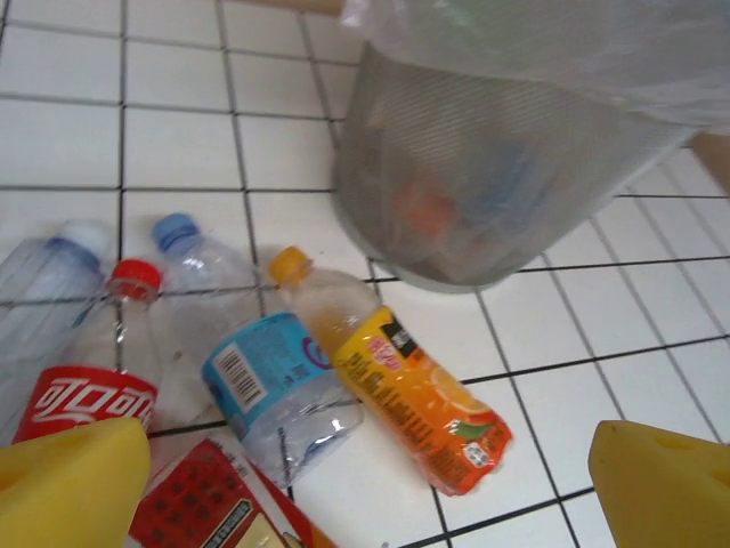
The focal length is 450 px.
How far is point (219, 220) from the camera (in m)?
0.379
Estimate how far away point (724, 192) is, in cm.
66.6
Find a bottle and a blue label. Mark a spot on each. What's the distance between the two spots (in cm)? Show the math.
Bottle: pixel (457, 438), depth ≈ 27.8 cm
Blue label: pixel (272, 356), depth ≈ 25.5 cm
Gap in the image plane ≈ 12.3 cm
Depth gap = 27.8 - 25.5 = 2.3 cm
Total distance = √(gap in the image plane² + depth gap²) = √(12.3² + 2.3²) = 12.5 cm
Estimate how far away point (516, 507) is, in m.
0.328
